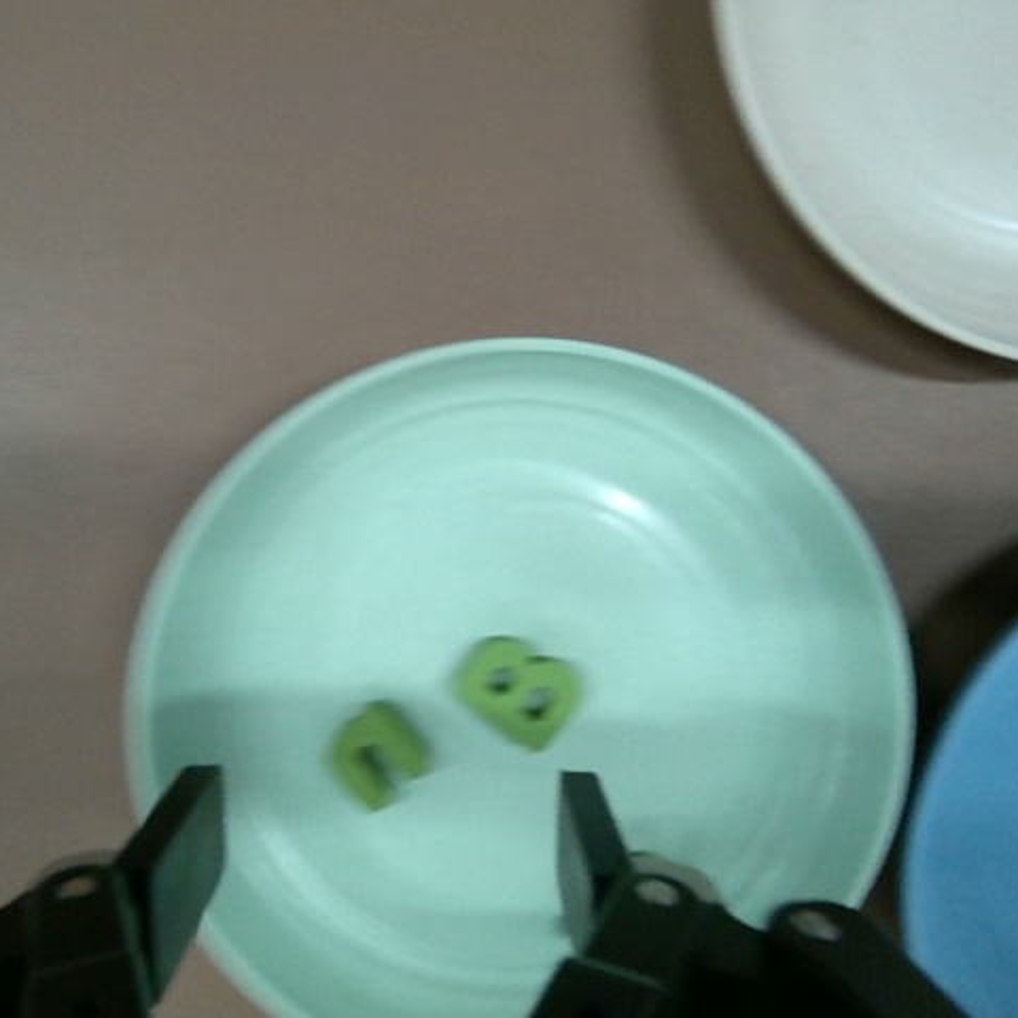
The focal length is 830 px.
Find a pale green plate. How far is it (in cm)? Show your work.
Pixel: (647, 510)
Edges: (133, 797), (875, 548)
Size in the image = √((875 − 133)² + (797 − 548)²) = 783 px
Physical size ≈ 19.8 cm
Depth = focal length × physical size / size in the image = 830 × 19.8 / 783 = 21.0 cm
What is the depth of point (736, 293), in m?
0.227
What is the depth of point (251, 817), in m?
0.228
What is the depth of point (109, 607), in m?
0.234
